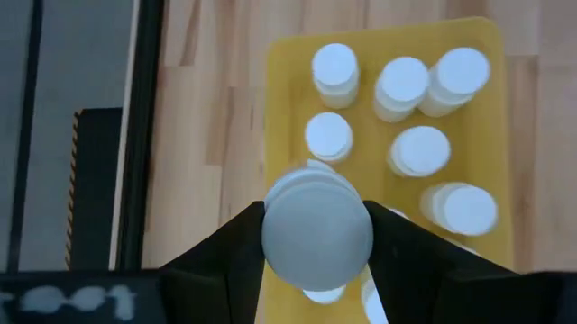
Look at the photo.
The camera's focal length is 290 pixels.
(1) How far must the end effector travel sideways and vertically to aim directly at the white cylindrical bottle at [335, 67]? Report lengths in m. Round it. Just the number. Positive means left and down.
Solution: (-0.03, -0.05)
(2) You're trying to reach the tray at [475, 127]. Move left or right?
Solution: right
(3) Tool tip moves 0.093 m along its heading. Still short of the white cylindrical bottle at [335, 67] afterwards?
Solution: Yes
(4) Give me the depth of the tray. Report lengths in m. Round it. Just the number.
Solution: 0.25
